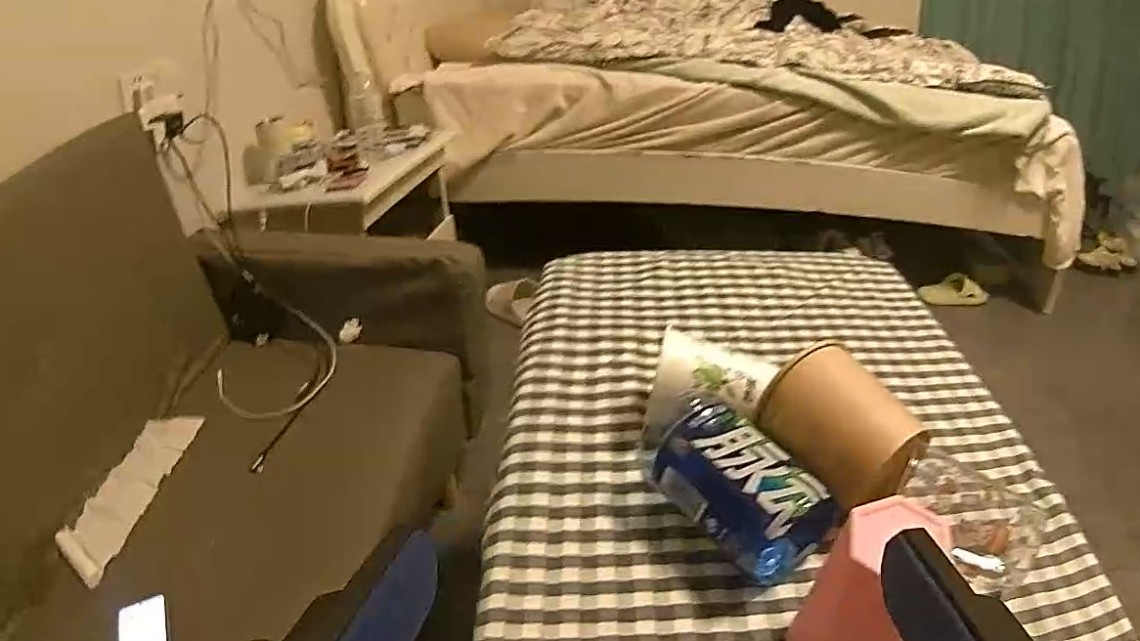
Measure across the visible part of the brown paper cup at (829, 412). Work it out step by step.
Actual span: about 10.1 cm
Edges: (782, 367), (902, 483)
Apparent span = sqrt((902 - 782)^2 + (483 - 367)^2) = 167 px
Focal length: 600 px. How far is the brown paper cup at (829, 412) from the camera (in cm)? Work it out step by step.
Depth = focal length * actual span / apparent span = 600 * 10.1 / 167 = 36.3 cm
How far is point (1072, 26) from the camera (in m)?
2.281
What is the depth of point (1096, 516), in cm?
96.2
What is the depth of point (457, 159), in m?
1.428
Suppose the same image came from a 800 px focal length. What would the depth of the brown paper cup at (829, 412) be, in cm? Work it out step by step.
Depth = focal length * actual span / apparent span = 800 * 10.1 / 167 = 48.4 cm
